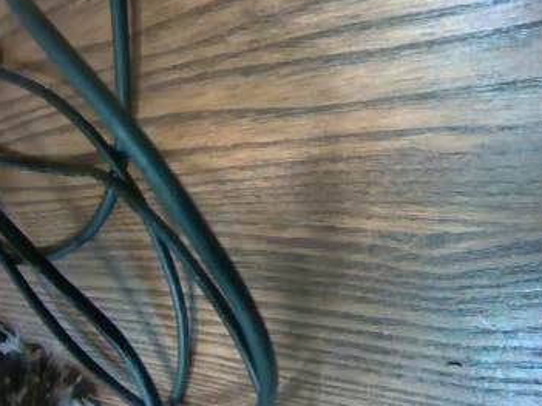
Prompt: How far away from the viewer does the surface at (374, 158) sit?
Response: 106 mm

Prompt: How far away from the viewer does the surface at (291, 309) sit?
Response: 135 mm

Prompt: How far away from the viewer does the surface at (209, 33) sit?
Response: 120 mm

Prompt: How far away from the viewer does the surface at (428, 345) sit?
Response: 114 mm

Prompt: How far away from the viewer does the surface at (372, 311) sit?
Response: 120 mm

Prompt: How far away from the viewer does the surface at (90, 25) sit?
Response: 143 mm

